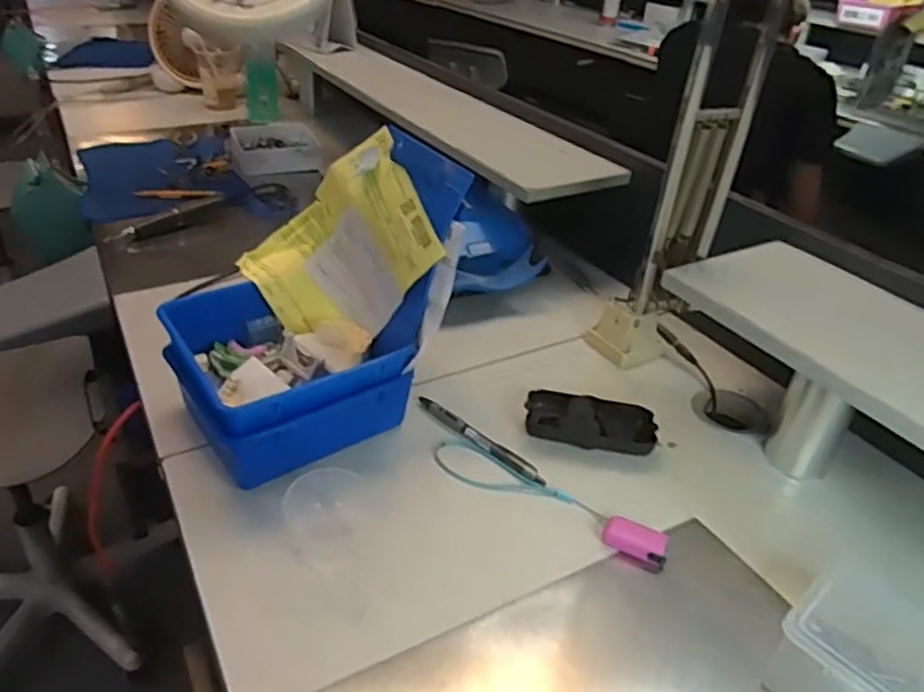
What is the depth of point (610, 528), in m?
0.53
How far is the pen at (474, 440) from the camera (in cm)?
59.1
